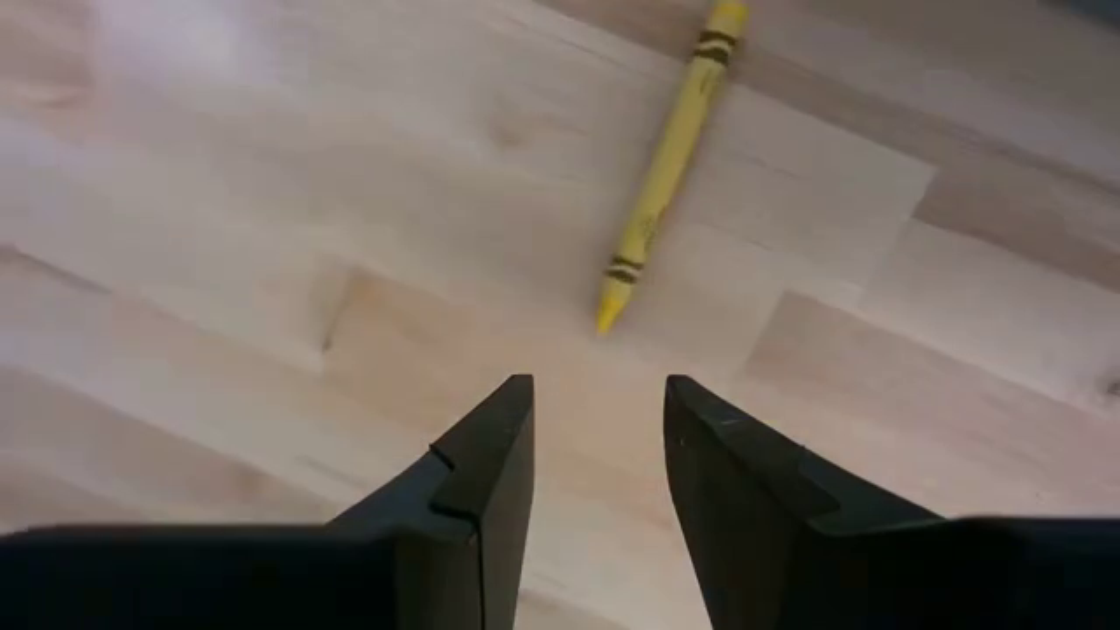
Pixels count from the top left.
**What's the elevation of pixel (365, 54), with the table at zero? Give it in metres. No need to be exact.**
about 0.00 m

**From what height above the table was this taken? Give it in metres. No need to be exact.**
about 0.16 m

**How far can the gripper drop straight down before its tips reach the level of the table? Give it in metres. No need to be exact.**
about 0.07 m

